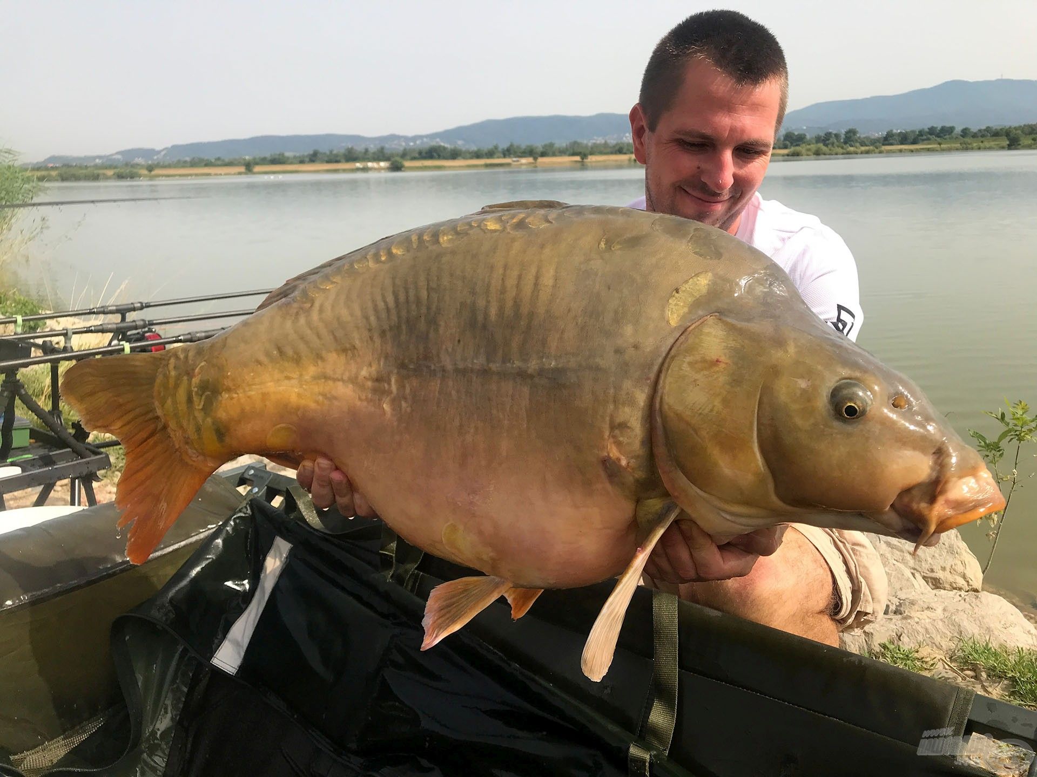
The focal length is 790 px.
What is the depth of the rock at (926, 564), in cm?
270.7
